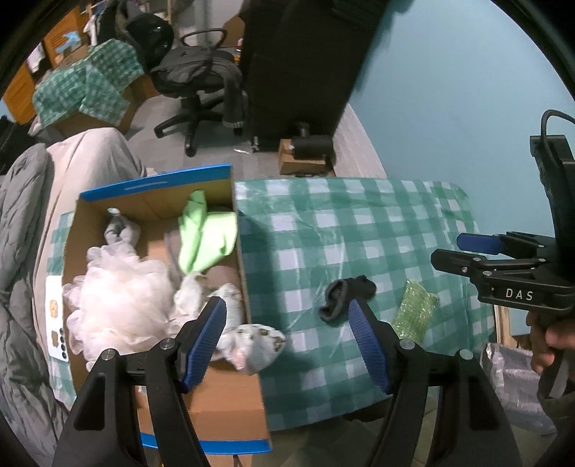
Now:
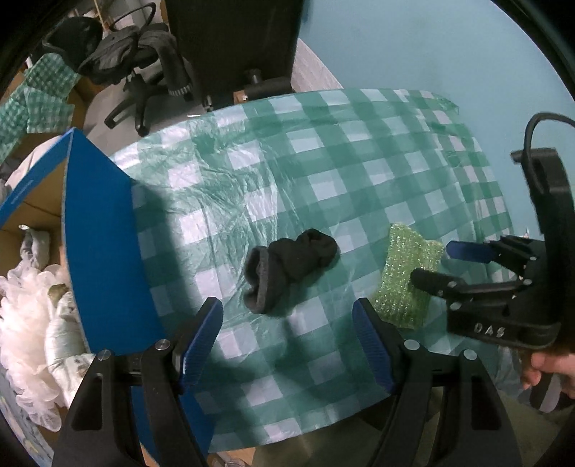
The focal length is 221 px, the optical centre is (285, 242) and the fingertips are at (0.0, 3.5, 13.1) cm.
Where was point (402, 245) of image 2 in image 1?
[412, 293]
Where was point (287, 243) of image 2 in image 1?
[352, 280]
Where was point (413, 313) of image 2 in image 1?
[414, 338]
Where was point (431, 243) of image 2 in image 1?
[431, 295]
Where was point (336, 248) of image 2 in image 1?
[375, 289]
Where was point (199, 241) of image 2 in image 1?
[291, 269]
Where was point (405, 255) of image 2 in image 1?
[413, 300]
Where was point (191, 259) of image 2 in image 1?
[283, 280]
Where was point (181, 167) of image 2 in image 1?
[281, 214]
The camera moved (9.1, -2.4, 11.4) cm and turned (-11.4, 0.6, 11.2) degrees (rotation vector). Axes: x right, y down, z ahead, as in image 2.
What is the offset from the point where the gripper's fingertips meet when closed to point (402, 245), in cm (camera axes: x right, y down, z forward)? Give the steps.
Same point in image 1: (412, 293)
Lens distortion: too large to triangulate
Depth ≈ 21.4 cm
Right of the camera ≈ 12.5 cm
Down from the camera ≈ 0.4 cm
From the fingertips = (right, down, depth) − fingertips = (12.5, 0.4, 21.4) − (0.0, 3.5, 13.1) = (12.5, -3.1, 8.3) cm
Would the fingertips close on that exact spot? no
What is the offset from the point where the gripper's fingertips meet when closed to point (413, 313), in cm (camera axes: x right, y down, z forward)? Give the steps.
Same point in image 1: (414, 338)
Lens distortion: too large to triangulate
Depth ≈ 20.2 cm
Right of the camera ≈ 13.8 cm
Down from the camera ≈ 7.8 cm
From the fingertips = (right, down, depth) − fingertips = (13.8, 7.8, 20.2) − (0.0, 3.5, 13.1) = (13.8, 4.3, 7.1) cm
Would the fingertips close on that exact spot? no
